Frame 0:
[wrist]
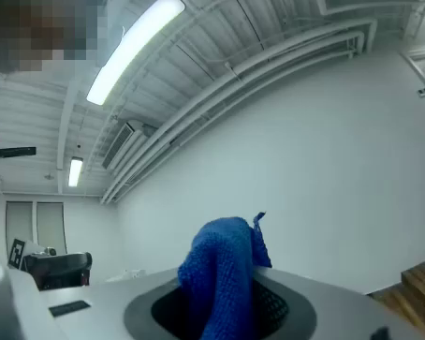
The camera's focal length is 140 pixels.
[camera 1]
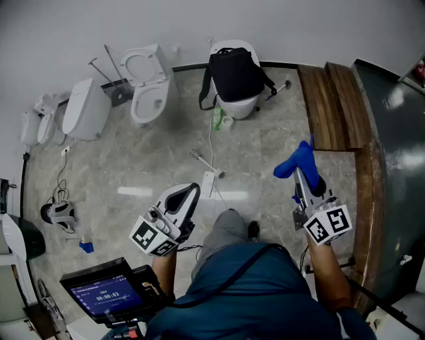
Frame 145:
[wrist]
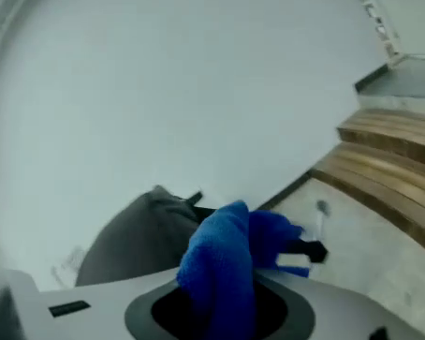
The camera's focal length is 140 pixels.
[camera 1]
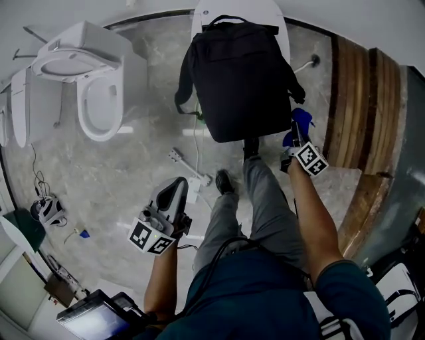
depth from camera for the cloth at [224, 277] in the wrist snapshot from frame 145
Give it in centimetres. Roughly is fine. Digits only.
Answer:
6
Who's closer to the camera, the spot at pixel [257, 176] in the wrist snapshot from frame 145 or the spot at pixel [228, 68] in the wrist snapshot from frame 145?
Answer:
spot at pixel [228, 68] in the wrist snapshot from frame 145
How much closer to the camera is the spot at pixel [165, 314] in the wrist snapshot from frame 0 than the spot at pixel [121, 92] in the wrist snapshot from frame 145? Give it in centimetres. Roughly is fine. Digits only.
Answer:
57
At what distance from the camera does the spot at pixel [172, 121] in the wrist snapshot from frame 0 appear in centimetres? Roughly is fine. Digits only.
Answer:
163
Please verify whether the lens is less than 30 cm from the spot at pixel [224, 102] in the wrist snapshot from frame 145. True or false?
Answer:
false
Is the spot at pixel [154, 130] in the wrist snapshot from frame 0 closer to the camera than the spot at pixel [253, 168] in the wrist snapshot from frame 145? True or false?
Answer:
false
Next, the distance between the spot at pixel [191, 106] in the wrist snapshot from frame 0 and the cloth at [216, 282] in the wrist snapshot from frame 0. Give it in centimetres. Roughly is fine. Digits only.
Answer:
165
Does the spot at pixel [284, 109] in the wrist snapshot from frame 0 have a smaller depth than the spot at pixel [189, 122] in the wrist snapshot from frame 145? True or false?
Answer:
false
